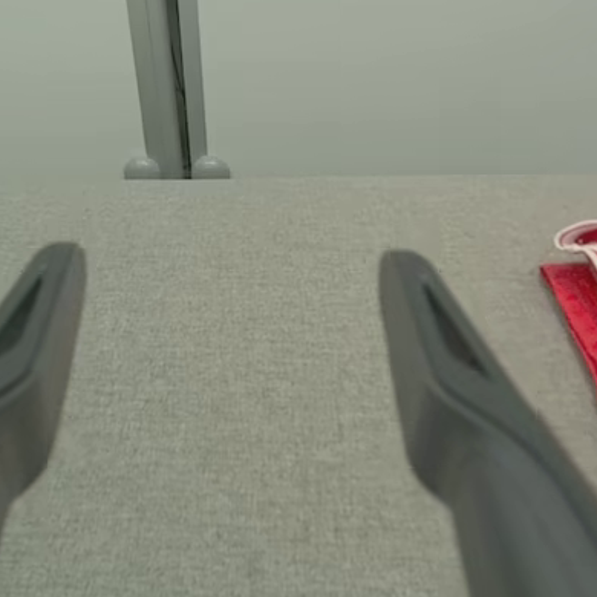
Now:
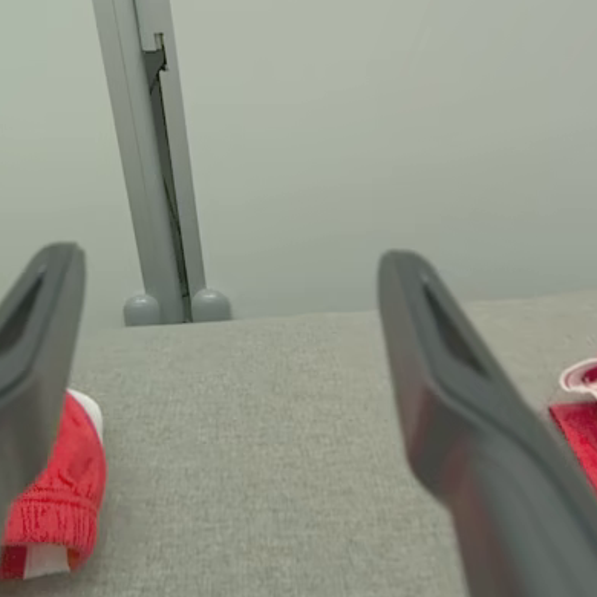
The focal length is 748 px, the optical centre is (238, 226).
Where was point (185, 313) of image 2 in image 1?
[186, 173]
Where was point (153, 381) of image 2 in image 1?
[158, 226]
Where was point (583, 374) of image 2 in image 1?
[578, 235]
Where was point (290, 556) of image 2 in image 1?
[285, 381]
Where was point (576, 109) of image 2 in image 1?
out of view
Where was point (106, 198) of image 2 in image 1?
[111, 56]
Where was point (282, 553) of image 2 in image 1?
[278, 378]
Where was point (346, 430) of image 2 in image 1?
[344, 278]
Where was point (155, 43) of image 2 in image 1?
out of view
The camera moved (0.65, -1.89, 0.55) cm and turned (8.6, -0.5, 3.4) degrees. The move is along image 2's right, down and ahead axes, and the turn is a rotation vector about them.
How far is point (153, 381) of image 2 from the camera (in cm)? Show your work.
Match in image 1: (158, 226)
Lens distortion: small
Without the rotation = (158, 226) rotated by (-8.6, 0.5, -3.4) degrees = (167, 344)
Parallax in y = 344 - 381 = -37 px
Pixels from centre = 344 - 226 = 118 px
Depth = (focal length · move down - pixels from centre · move ahead) / parallax = (748 · (-1.89) - 118 · 0.55) / (-37) = (-1413.72 - 64.9) / (-37) = -1478.62 / (-37) = 40.0 cm
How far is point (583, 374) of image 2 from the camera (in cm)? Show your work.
Match in image 1: (578, 235)
Lens distortion: small
Without the rotation = (578, 235) rotated by (-8.6, 0.5, -3.4) degrees = (593, 328)
Parallax in y = 328 - 374 = -46 px
Pixels from centre = 328 - 226 = 102 px
Depth = (focal length · move down - pixels from centre · move ahead) / parallax = (748 · (-1.89) - 102 · 0.55) / (-46) = (-1413.72 - 56.1) / (-46) = -1469.82 / (-46) = 32.0 cm
